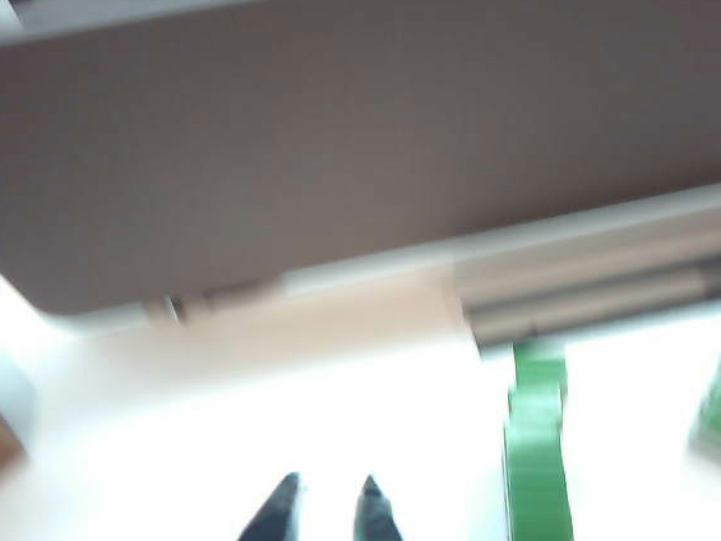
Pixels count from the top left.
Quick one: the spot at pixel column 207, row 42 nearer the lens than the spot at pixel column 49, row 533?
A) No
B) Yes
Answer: B
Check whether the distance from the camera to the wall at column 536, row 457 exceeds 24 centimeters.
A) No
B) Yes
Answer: B
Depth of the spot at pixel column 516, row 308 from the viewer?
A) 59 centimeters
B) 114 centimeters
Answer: A
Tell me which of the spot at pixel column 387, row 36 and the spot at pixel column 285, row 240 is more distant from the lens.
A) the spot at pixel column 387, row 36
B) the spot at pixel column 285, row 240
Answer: B
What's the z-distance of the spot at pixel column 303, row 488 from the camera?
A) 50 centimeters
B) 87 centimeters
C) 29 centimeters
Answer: A
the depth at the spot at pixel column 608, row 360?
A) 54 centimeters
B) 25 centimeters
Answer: A
